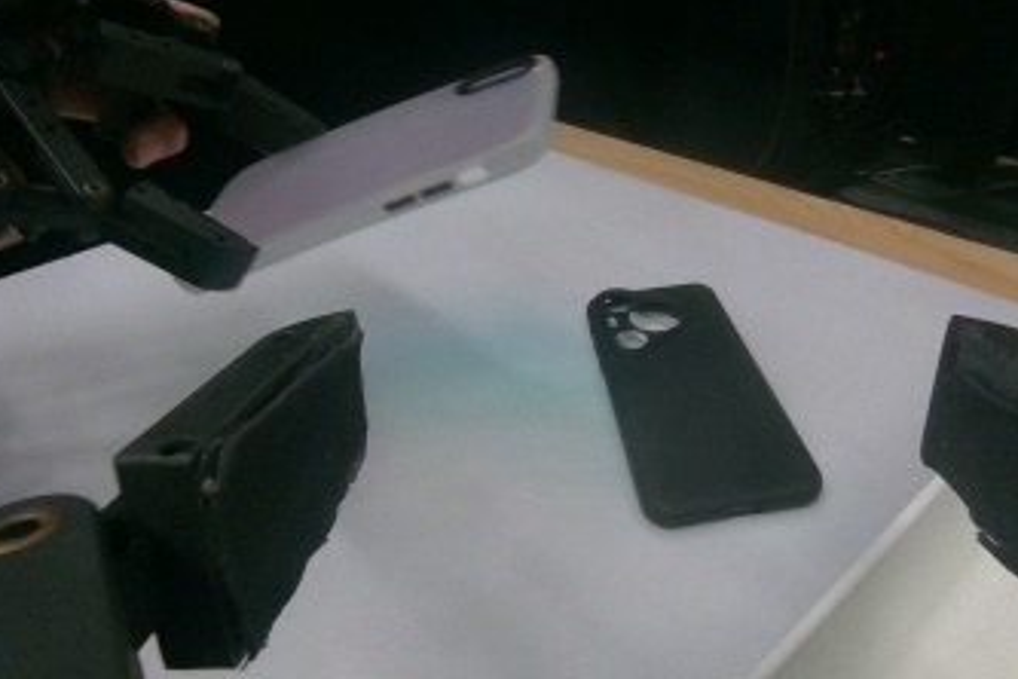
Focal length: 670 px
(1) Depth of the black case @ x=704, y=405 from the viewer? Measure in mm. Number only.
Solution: 314
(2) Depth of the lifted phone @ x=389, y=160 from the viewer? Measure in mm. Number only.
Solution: 223
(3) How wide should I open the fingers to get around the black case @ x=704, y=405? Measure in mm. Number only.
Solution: 76
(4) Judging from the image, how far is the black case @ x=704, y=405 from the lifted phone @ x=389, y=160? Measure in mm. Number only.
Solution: 181
